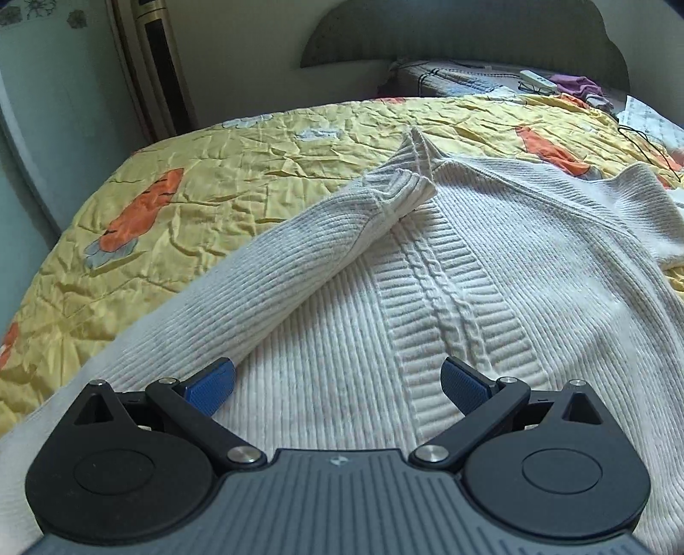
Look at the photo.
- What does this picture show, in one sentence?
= A two-jawed gripper is held over a light knit sweater lying on a bed with a yellow cover.
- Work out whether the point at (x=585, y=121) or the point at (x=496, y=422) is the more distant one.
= point at (x=585, y=121)
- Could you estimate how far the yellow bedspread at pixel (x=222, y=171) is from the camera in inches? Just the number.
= 15.7
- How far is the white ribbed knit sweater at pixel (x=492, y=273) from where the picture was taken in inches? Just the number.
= 8.7
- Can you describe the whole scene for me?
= A pale ribbed knit garment is spread out on a bed with a yellow patterned cover, and two black gripper jaws with blue pads reach in from the bottom edge. A dark curved headboard stands at the back, with a few small items and a cable near the far right of the bed. A pale blue-green surface is on the left, next to a tall upright object.
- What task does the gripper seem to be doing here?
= Probably folding a sweater
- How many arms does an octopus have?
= Eight arms
